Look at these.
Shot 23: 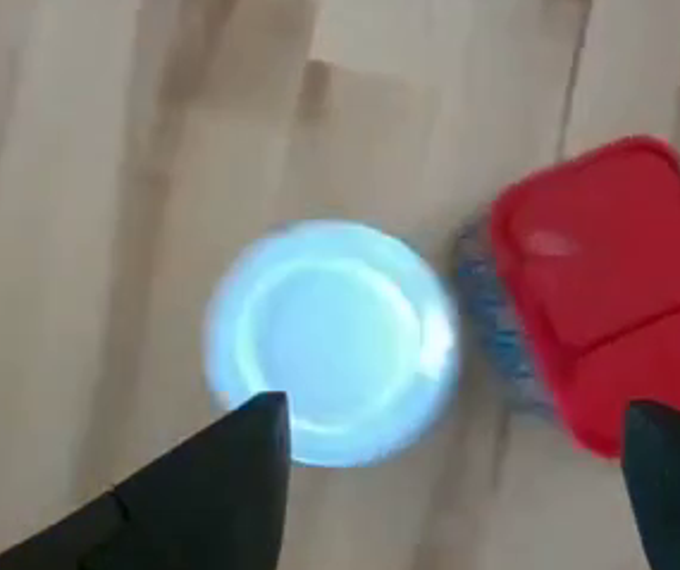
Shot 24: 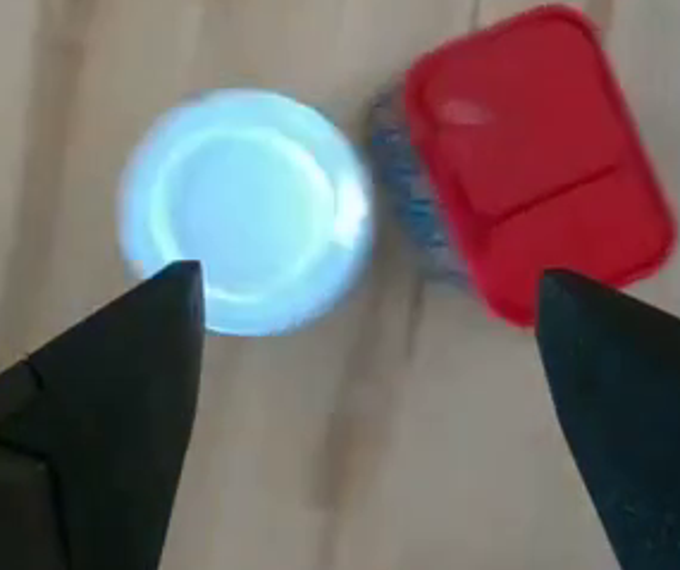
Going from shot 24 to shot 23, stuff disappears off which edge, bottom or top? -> bottom
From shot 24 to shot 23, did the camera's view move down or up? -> up
